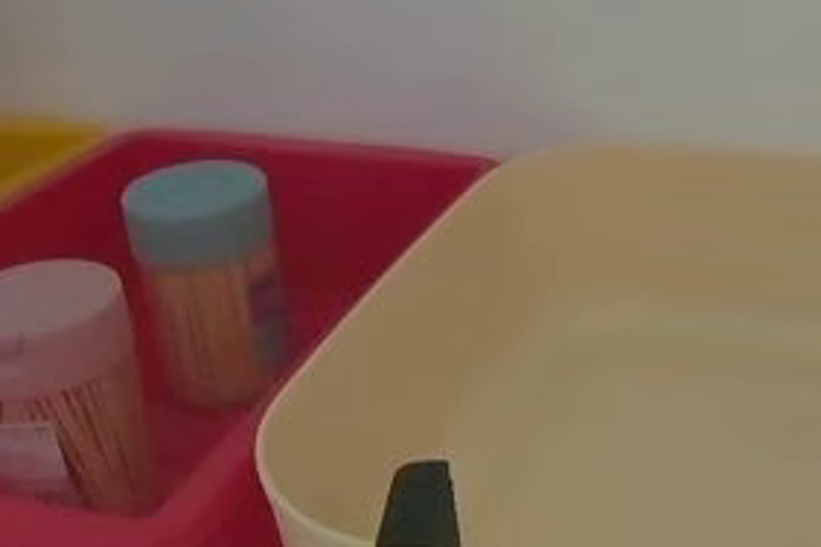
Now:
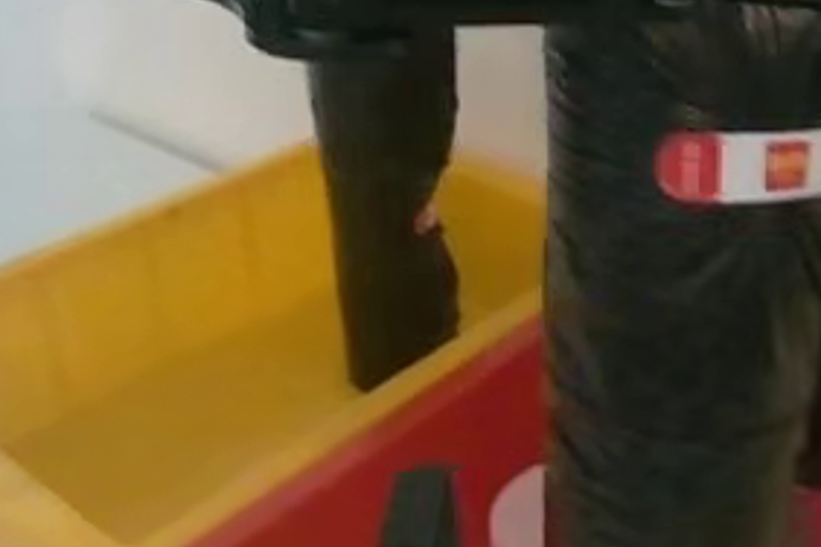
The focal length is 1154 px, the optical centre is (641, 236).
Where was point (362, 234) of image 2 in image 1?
out of view
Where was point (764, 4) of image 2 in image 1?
moved
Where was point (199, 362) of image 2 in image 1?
out of view
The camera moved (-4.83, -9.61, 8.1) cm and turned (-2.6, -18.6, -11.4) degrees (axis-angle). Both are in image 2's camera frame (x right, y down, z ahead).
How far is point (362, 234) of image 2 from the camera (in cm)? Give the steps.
In image 1: out of view, so can't triangulate
Estimated depth ≈ 43.5 cm
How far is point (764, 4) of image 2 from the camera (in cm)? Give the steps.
In image 1: it moved, so can't triangulate
Estimated depth ≈ 15.1 cm
